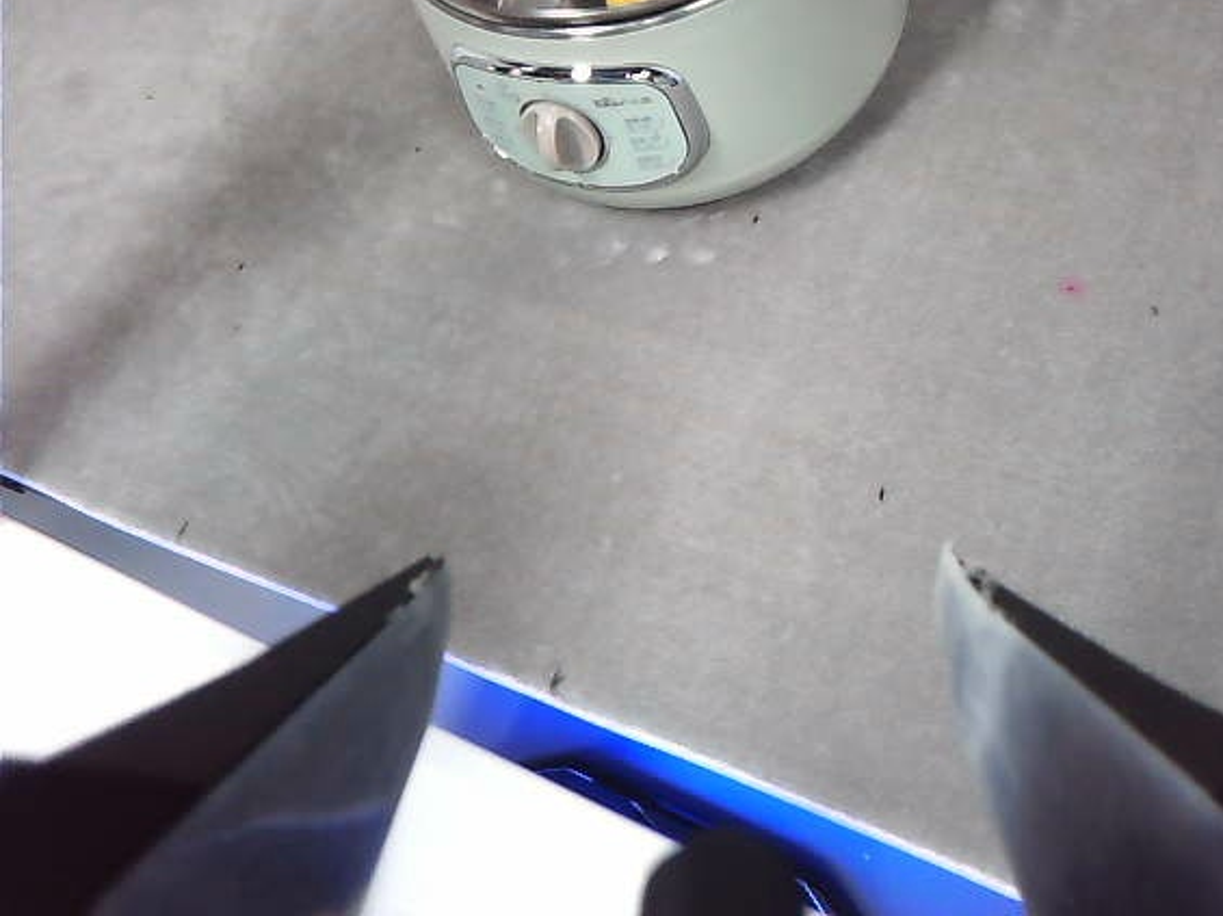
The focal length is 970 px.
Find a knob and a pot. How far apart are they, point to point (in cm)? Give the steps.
Knob: at (566, 137), depth: about 43.7 cm
Pot: at (680, 94), depth: about 41.9 cm
Gap in the image plane: about 5.4 cm
Depth gap = 43.7 - 41.9 = 1.8 cm
Distance = sqrt(gap in the image plane^2 + depth gap^2) = sqrt(5.4^2 + 1.8^2) = 5.7 cm
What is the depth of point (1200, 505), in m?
0.396
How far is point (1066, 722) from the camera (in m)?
0.098
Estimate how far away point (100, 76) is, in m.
0.664
